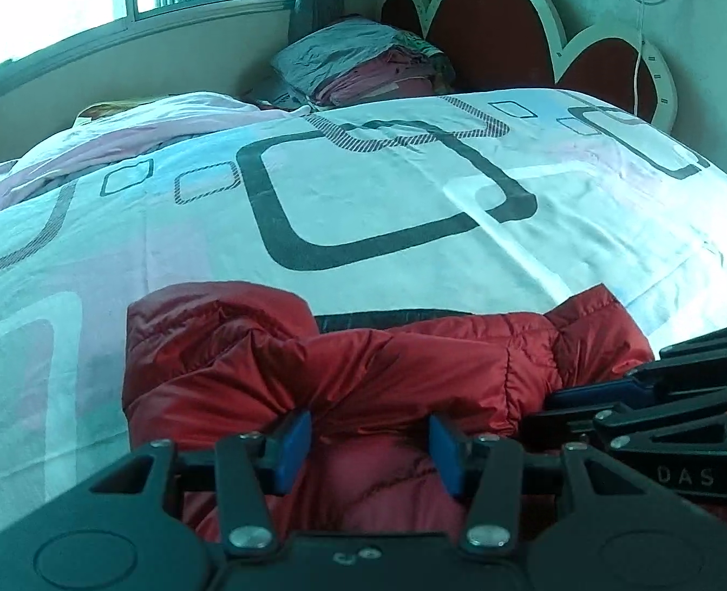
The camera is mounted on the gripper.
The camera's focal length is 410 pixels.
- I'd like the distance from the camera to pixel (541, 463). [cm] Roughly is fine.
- 9 centimetres
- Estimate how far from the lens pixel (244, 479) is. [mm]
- 77 millimetres
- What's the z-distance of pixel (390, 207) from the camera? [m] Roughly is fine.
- 0.34 metres
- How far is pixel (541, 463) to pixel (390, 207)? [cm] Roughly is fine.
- 28 centimetres
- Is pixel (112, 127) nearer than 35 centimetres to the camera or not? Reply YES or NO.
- NO
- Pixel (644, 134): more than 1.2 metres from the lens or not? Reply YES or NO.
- NO
